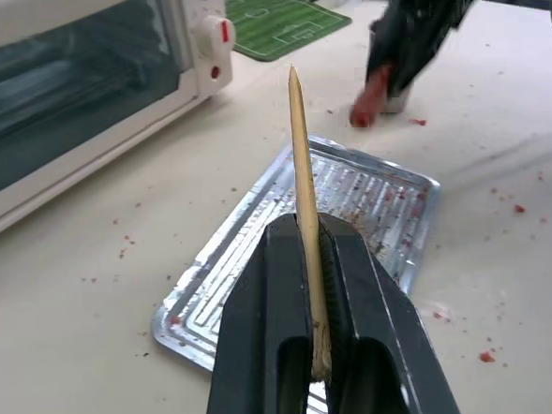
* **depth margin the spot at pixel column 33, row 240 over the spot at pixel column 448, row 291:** 38mm
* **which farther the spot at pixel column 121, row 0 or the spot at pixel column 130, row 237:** the spot at pixel column 130, row 237
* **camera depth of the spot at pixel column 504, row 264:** 262mm
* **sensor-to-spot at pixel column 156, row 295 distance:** 252mm
